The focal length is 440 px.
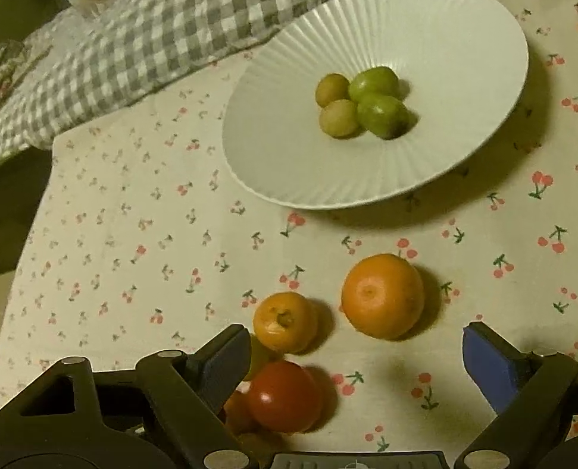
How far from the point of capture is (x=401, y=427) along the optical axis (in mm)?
200

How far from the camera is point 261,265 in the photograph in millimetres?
291

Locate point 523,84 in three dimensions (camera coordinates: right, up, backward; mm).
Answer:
(125, 83, -208)

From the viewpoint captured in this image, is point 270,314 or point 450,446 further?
point 270,314

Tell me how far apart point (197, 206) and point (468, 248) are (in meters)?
0.22

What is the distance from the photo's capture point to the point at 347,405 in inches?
8.63

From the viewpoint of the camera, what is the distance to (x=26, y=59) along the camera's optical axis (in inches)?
34.55

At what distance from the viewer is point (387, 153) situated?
0.888 feet

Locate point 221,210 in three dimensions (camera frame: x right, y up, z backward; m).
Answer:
(-0.051, 0.018, -0.332)

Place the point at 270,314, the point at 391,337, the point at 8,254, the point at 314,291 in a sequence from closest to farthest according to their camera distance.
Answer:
the point at 391,337, the point at 270,314, the point at 314,291, the point at 8,254

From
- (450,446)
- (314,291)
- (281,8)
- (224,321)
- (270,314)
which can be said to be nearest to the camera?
(450,446)

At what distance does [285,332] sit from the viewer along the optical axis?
9.17 inches

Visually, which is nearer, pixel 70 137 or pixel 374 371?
pixel 374 371

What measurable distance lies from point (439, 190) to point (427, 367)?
0.345ft

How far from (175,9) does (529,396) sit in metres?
0.51

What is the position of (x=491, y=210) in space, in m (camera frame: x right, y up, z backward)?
(0.112, 0.013, -0.228)

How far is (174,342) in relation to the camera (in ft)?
0.99

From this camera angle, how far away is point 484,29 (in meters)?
0.26

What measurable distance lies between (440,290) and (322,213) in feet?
0.32

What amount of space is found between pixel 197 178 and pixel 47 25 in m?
0.92

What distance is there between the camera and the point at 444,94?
0.894ft

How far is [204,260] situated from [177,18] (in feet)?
0.98
